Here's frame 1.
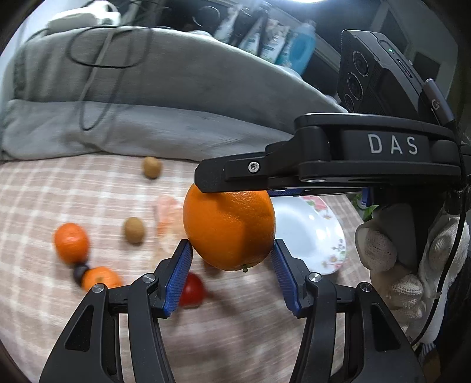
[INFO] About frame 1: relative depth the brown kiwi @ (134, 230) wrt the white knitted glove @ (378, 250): 0.074 m.
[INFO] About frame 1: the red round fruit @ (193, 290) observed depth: 0.131 m.
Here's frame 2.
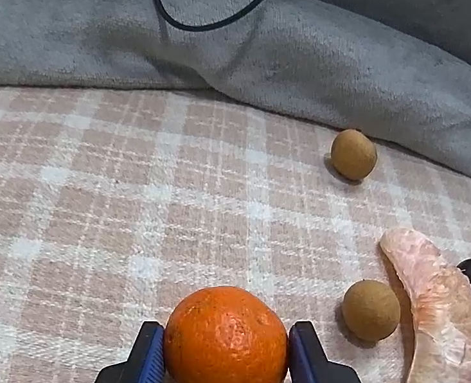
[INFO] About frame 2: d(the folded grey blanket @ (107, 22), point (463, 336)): 0.240 m.
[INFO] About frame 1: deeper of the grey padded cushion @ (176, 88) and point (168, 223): The grey padded cushion @ (176, 88).
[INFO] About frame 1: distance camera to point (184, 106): 0.267 m.
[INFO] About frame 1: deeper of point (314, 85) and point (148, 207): Point (314, 85).
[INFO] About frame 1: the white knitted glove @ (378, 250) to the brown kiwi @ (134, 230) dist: 0.198 m.
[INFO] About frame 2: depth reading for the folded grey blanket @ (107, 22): 0.198 m.
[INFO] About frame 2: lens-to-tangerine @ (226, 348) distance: 0.105 m.
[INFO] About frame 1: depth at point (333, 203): 0.387 m.
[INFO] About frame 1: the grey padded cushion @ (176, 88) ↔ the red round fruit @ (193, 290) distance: 0.275 m.
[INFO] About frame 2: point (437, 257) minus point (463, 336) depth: 0.034 m.
